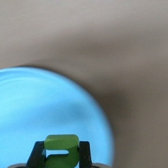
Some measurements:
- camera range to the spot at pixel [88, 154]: 14.3 centimeters
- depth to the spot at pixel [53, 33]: 24.0 centimeters
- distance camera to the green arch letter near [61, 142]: 15.3 centimeters
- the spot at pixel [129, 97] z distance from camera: 26.0 centimeters
